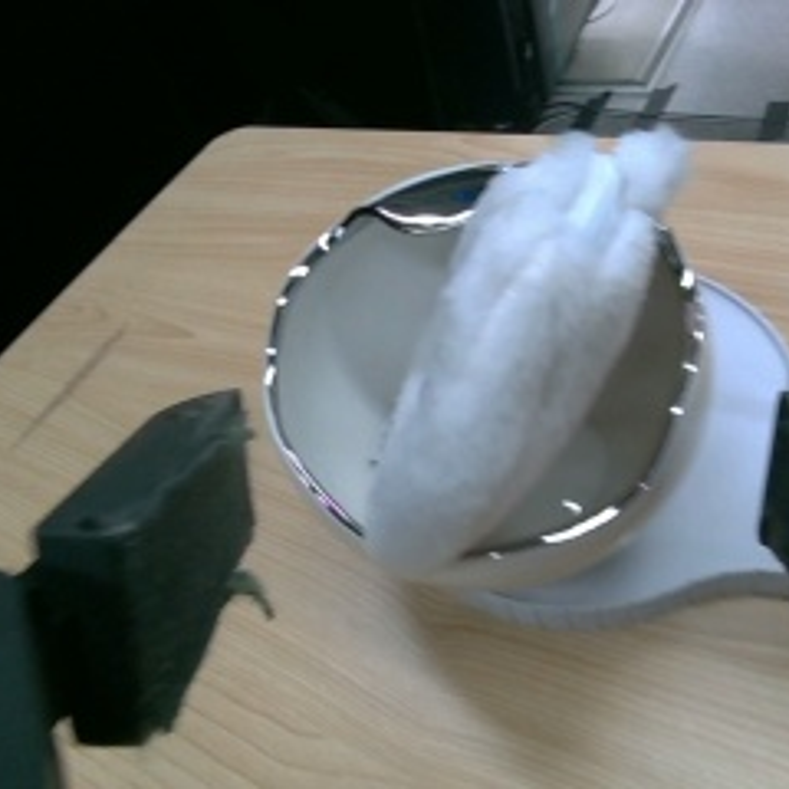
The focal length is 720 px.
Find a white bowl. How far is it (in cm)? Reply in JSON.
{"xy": [356, 300], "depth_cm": 24.5}
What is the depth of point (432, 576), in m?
0.19
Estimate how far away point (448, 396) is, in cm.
14.1
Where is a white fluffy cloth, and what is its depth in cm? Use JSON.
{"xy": [540, 304], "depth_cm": 14.2}
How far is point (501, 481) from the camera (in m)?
0.14
